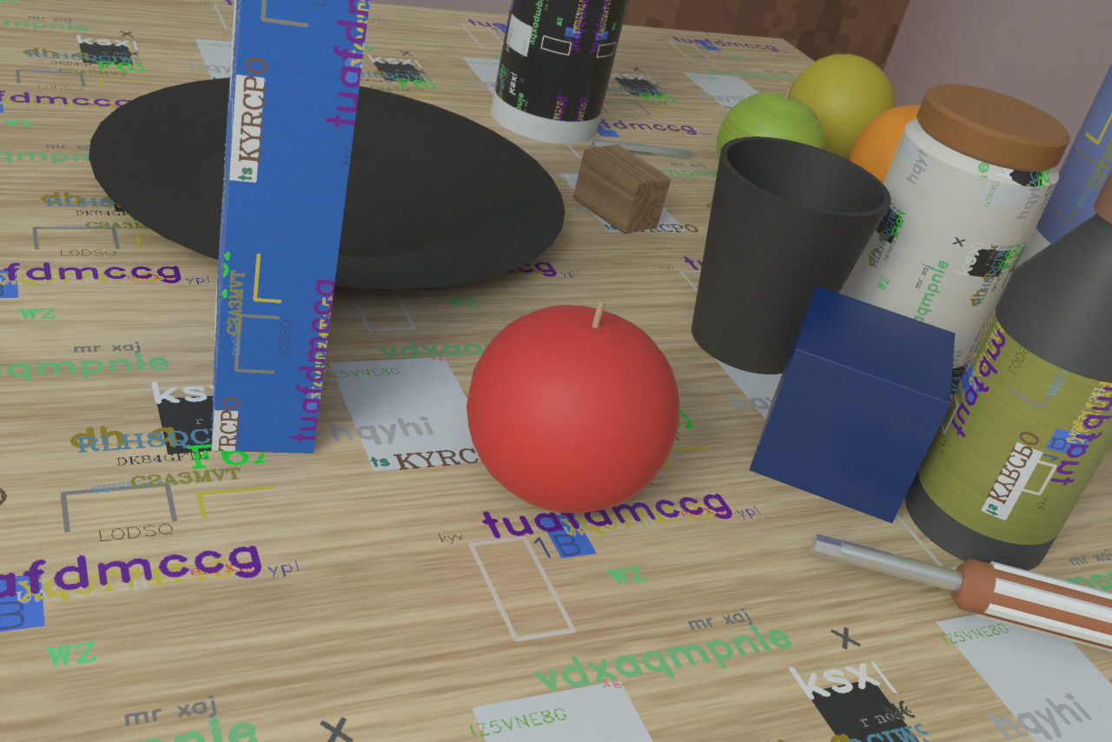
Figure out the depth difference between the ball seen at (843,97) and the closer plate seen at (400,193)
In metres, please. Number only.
0.136
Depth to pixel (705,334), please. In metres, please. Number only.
0.551
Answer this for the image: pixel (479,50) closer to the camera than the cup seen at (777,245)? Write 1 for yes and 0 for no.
0
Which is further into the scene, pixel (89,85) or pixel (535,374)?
pixel (89,85)
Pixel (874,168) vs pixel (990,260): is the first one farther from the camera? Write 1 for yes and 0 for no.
1
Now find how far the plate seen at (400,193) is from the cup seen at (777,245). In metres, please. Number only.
0.214
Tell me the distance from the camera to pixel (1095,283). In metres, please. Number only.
0.405
